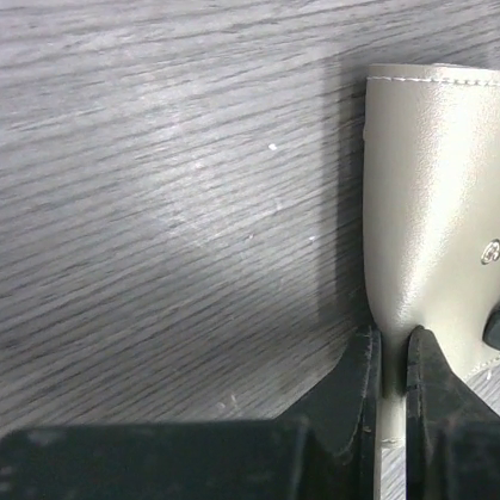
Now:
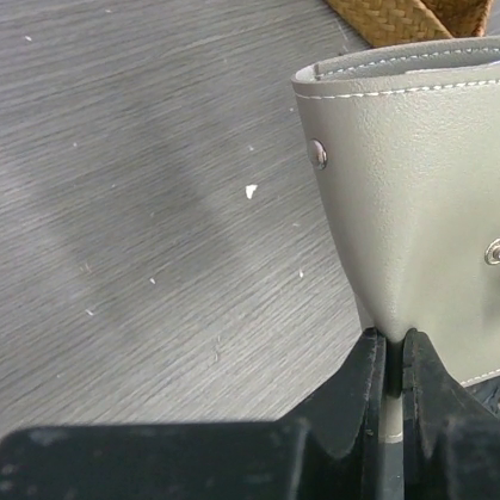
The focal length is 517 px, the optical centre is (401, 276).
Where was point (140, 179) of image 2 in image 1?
[352, 226]
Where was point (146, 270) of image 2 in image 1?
hidden
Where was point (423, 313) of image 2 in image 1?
moved
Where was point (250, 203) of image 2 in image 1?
hidden
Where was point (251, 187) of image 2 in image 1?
hidden
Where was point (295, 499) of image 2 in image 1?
on the gripper
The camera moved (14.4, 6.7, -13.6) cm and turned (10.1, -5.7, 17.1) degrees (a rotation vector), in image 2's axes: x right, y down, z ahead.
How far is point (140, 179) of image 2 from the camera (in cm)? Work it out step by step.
Match in image 1: (352, 226)
Lens distortion: small
With the camera's turn undone = (352, 226) rotated by (-10.1, 5.7, -17.1) degrees = (404, 325)
Disparity in x = 404 - 140 = 264 px
Pixels from centre = 404 - 401 = 3 px
Depth = (focal length * move right - pixels from centre * move ahead) / disparity = (517 * 14.4 - 3 * (-13.6)) / 264 = (7444.8 - (-40.8)) / 264 = 7485.6 / 264 = 28.4 cm
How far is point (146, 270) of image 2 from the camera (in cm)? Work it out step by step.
Match in image 1: hidden, so can't triangulate
Estimated depth: about 27.9 cm
